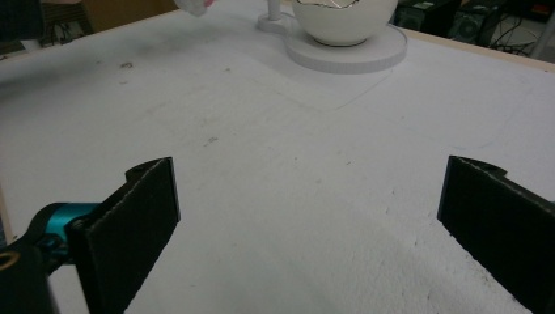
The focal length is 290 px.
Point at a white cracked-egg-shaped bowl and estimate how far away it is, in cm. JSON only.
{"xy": [343, 20], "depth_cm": 32.9}
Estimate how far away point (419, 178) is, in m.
0.22
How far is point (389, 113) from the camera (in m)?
0.28
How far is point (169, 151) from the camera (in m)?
0.26
